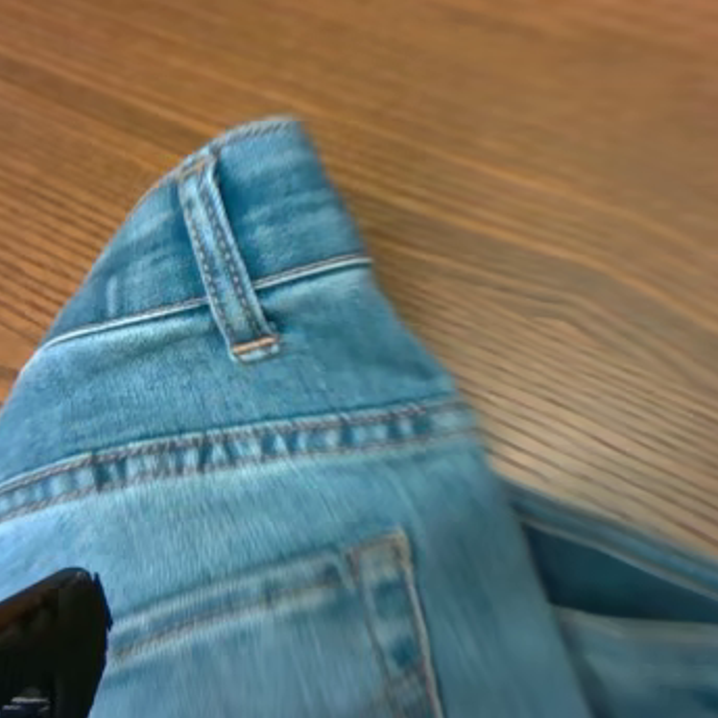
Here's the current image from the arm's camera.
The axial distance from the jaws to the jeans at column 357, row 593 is 2.0 in.
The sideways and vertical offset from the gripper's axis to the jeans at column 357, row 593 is 0.6 in left and 1.8 in down.
